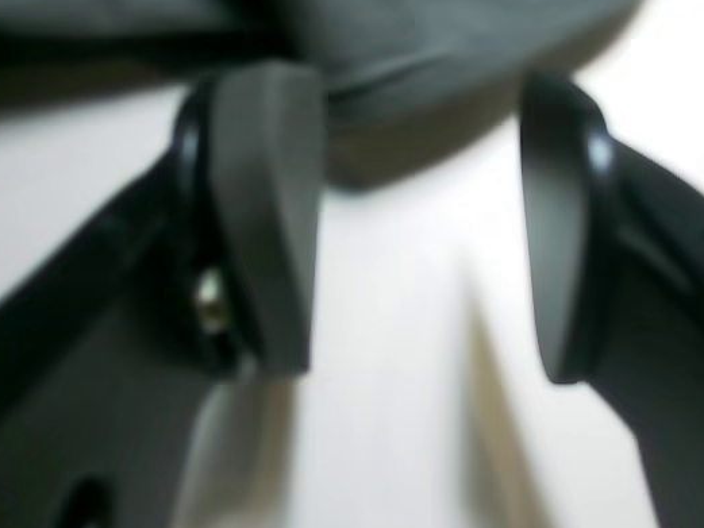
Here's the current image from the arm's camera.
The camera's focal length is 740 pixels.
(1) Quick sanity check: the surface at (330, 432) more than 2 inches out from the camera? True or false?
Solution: true
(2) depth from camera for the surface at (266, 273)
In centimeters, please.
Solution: It's about 9.2 centimeters away.
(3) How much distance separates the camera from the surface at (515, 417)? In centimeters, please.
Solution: Estimated at 14.7 centimeters.
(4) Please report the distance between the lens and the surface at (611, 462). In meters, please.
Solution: Maybe 0.144 meters.
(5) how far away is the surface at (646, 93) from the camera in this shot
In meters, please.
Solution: About 0.157 meters.
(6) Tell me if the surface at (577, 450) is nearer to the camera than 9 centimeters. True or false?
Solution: false
